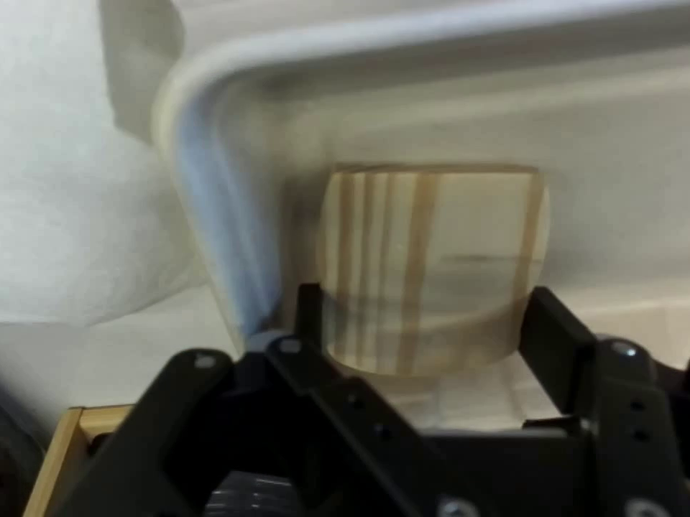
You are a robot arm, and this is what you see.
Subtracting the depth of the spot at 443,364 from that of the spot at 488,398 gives 33 mm.
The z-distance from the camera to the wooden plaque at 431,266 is 158 mm.
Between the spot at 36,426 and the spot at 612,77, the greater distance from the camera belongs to the spot at 36,426.
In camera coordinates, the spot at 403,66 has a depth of 134 mm.
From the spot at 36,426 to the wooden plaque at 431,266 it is 193 mm.
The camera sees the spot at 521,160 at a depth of 156 mm.
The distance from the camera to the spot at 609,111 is 148 mm.
